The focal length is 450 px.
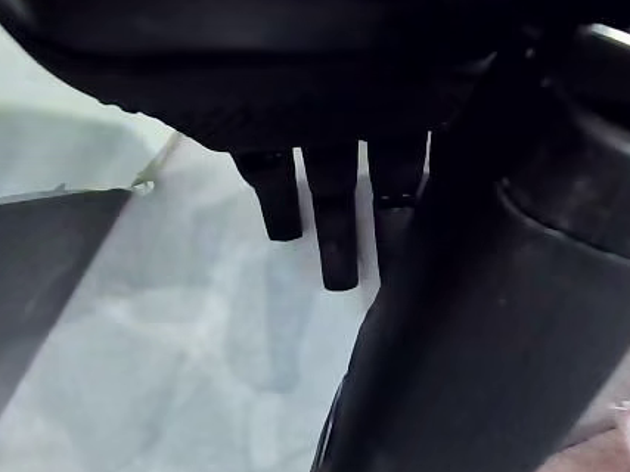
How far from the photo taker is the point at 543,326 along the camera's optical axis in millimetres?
53

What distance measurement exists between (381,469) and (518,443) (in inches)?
0.93

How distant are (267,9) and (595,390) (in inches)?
2.64

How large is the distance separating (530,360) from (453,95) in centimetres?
3.9

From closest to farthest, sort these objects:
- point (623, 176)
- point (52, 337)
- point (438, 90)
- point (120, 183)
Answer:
1. point (623, 176)
2. point (438, 90)
3. point (120, 183)
4. point (52, 337)

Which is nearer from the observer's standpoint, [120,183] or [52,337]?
[120,183]

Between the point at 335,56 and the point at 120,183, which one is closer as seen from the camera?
the point at 335,56

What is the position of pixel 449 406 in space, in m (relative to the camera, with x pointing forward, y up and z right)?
(0.064, -0.026, 0.020)

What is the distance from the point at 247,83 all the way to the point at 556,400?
0.063 meters

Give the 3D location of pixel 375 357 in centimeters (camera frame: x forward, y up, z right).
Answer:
(7.0, -2.0, 1.0)

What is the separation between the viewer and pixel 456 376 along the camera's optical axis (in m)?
0.060

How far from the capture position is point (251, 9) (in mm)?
53

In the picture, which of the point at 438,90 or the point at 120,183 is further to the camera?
the point at 120,183

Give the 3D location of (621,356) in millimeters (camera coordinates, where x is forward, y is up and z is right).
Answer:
(58, -17, 44)

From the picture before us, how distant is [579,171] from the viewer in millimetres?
44

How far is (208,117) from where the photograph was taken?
0.075m

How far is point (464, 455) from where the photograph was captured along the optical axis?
68 mm

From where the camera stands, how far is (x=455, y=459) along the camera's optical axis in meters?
0.069

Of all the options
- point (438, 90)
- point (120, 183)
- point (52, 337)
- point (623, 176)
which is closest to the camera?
point (623, 176)

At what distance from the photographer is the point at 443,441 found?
0.221ft

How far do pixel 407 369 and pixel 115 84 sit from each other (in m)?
0.057

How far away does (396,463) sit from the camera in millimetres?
72
